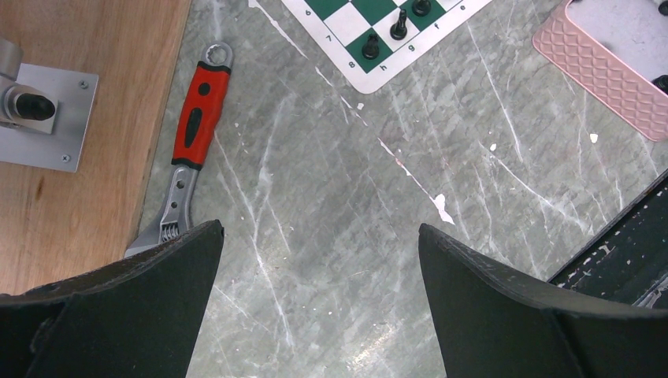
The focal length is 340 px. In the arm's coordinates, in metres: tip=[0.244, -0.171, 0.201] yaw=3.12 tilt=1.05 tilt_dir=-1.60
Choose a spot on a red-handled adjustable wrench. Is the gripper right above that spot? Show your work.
Red-handled adjustable wrench: at (207, 90)
Spot straight below the gripper: (324, 239)
Error right in the picture: about -0.118 m
Error up in the picture: about 0.144 m
Picture right, in the arm's axes = (cos(yaw), sin(yaw)) = (cos(3.12), sin(3.12)) = (-1.000, 0.022)
Picture up, in the arm's axes = (-sin(yaw), cos(yaw)) = (-0.022, -1.000)
Move = error right * picture right + error up * picture up = -0.118 * (-1.000, 0.022) + 0.144 * (-0.022, -1.000) = (0.115, -0.147) m
Goal = tip + move = (0.244, -0.171) + (0.115, -0.147) = (0.359, -0.318) m
Length of the move = sqrt(0.115^2 + (-0.147)^2) = 0.187 m
Lined up (within 0.02 m)? 0.187 >= 0.02, so no
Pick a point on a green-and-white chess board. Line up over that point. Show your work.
Green-and-white chess board: at (339, 21)
Spot straight below the gripper: (324, 239)
Error right in the picture: about 0.013 m
Error up in the picture: about 0.228 m
Picture right, in the arm's axes = (cos(yaw), sin(yaw)) = (cos(3.12), sin(3.12)) = (-1.000, 0.022)
Picture up, in the arm's axes = (-sin(yaw), cos(yaw)) = (-0.022, -1.000)
Move = error right * picture right + error up * picture up = 0.013 * (-1.000, 0.022) + 0.228 * (-0.022, -1.000) = (-0.018, -0.228) m
Goal = tip + move = (0.244, -0.171) + (-0.018, -0.228) = (0.226, -0.399) m
Length of the move = sqrt((-0.018)^2 + (-0.228)^2) = 0.229 m
Lined up to begin with (within 0.02 m)? 0.229 >= 0.02, so no
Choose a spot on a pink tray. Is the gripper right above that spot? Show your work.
Pink tray: at (636, 100)
Spot straight below the gripper: (324, 239)
Error right in the picture: about 0.299 m
Error up in the picture: about 0.134 m
Picture right, in the arm's axes = (cos(yaw), sin(yaw)) = (cos(3.12), sin(3.12)) = (-1.000, 0.022)
Picture up, in the arm's axes = (-sin(yaw), cos(yaw)) = (-0.022, -1.000)
Move = error right * picture right + error up * picture up = 0.299 * (-1.000, 0.022) + 0.134 * (-0.022, -1.000) = (-0.302, -0.127) m
Goal = tip + move = (0.244, -0.171) + (-0.302, -0.127) = (-0.058, -0.298) m
Length of the move = sqrt((-0.302)^2 + (-0.127)^2) = 0.328 m
Lined up (within 0.02 m)? 0.328 >= 0.02, so no
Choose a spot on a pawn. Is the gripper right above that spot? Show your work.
Pawn: at (369, 49)
Spot straight below the gripper: (324, 239)
Error right in the picture: about 0.045 m
Error up in the picture: about 0.196 m
Picture right, in the arm's axes = (cos(yaw), sin(yaw)) = (cos(3.12), sin(3.12)) = (-1.000, 0.022)
Picture up, in the arm's axes = (-sin(yaw), cos(yaw)) = (-0.022, -1.000)
Move = error right * picture right + error up * picture up = 0.045 * (-1.000, 0.022) + 0.196 * (-0.022, -1.000) = (-0.049, -0.195) m
Goal = tip + move = (0.244, -0.171) + (-0.049, -0.195) = (0.195, -0.366) m
Length of the move = sqrt((-0.049)^2 + (-0.195)^2) = 0.201 m
Lined up (within 0.02 m)? 0.201 >= 0.02, so no
